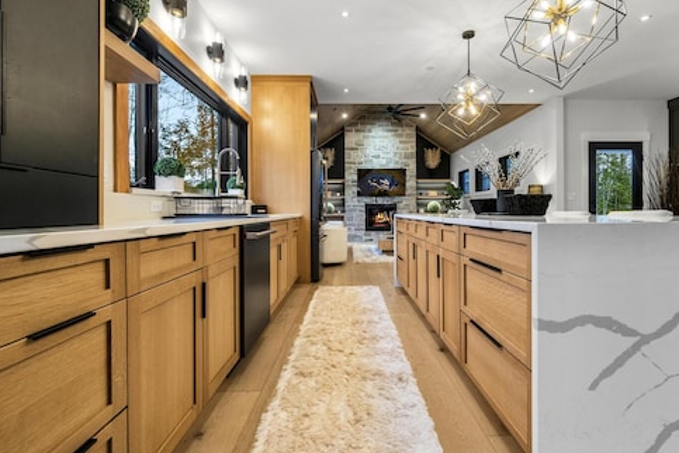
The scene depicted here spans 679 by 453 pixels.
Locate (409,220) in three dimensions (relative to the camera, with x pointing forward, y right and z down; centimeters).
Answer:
(329, 68, -7)

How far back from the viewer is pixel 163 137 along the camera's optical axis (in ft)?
8.32

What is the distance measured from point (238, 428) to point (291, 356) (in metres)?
0.69

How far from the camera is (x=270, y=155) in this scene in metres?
4.59

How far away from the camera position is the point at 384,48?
377cm

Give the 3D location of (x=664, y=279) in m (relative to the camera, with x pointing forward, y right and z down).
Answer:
(1.03, 0.99, 0.16)

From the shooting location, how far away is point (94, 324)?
2.79ft

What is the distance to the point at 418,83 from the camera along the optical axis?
500 centimetres

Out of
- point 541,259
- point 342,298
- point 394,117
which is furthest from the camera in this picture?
point 394,117

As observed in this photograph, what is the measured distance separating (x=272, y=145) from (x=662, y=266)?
4184mm

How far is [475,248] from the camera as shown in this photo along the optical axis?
1582 millimetres

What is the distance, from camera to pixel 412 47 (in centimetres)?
374

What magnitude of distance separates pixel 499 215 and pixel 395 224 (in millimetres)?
2507

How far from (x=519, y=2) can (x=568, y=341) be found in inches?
119

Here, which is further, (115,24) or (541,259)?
(115,24)

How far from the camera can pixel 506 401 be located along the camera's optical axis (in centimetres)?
129

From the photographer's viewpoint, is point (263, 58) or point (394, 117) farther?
point (394, 117)

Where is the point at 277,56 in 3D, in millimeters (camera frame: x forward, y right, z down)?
(3973, -698, -1955)

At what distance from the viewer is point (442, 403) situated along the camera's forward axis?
1.66 metres

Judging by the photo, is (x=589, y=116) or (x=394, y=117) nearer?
(x=589, y=116)

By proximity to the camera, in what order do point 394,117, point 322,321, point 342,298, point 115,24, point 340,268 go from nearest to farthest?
point 115,24
point 322,321
point 342,298
point 340,268
point 394,117

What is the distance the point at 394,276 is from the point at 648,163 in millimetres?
5087

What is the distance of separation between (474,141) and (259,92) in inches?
262
